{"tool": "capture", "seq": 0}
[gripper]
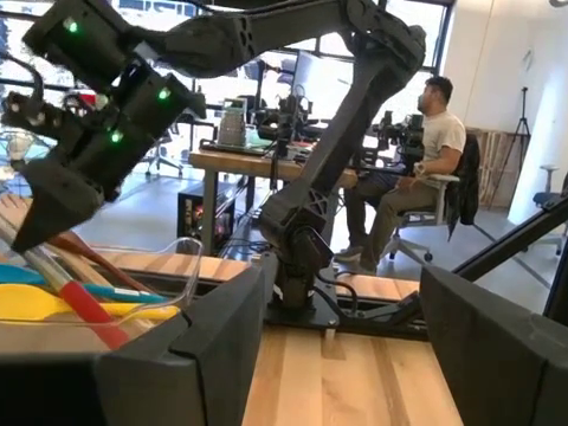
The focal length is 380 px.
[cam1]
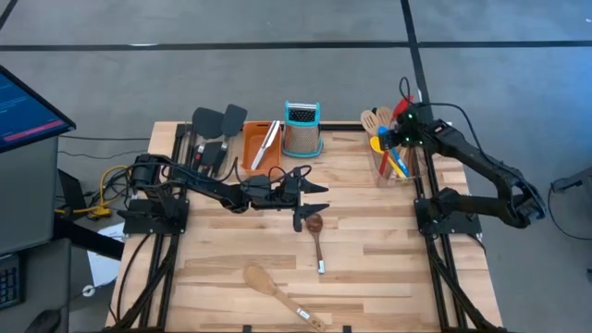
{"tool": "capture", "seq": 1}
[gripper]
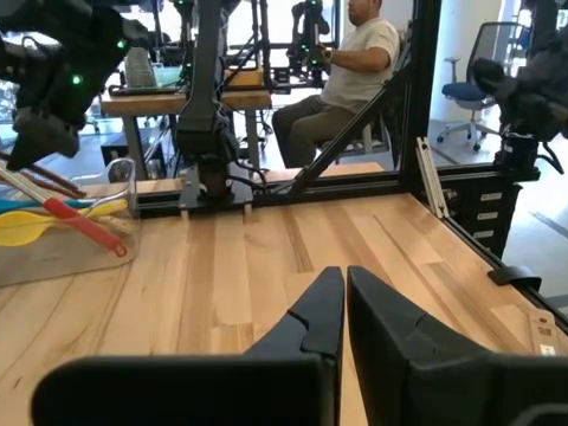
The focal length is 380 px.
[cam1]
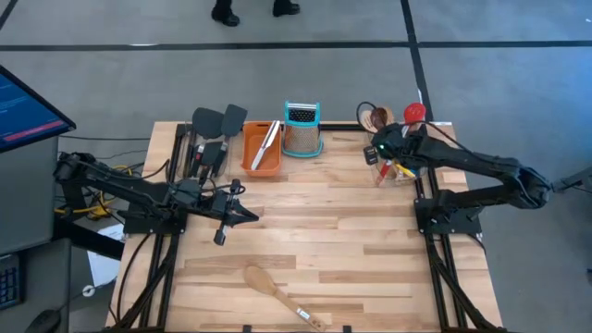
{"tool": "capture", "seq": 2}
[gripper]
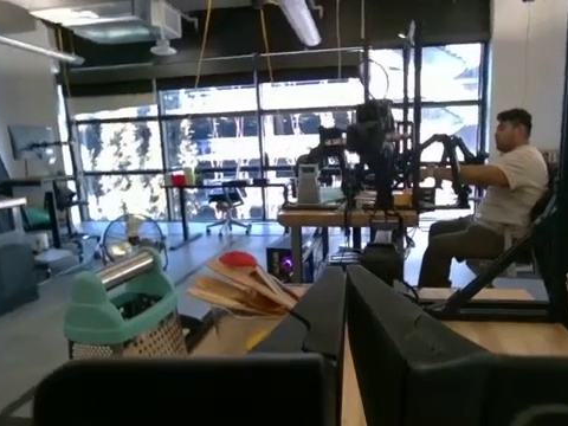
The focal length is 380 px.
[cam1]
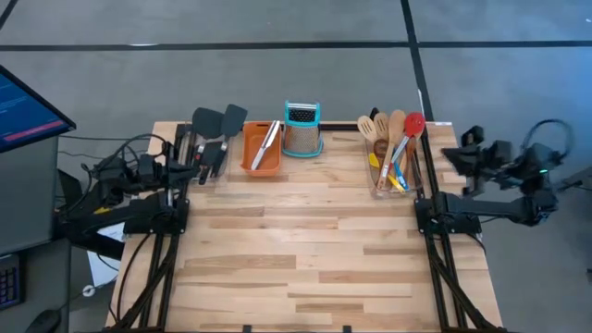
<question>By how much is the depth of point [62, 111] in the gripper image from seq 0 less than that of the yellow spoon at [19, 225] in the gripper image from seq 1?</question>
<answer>15.5 centimetres</answer>
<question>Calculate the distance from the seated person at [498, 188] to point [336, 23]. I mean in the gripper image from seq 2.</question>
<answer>About 312.2 centimetres</answer>
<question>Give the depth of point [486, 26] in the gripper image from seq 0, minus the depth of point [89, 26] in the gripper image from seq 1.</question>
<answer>334.1 centimetres</answer>
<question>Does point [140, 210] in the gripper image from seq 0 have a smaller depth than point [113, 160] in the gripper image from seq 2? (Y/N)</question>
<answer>Y</answer>
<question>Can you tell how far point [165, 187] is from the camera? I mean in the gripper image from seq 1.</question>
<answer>About 77.8 centimetres</answer>
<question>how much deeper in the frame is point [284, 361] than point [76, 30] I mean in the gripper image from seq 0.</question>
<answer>About 12.1 centimetres</answer>
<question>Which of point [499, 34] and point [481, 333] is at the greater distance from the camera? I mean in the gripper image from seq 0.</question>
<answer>Point [499, 34]</answer>
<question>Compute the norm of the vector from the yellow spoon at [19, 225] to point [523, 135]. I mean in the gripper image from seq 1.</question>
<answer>About 83.3 centimetres</answer>
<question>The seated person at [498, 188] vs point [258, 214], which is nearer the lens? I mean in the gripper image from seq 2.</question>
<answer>The seated person at [498, 188]</answer>
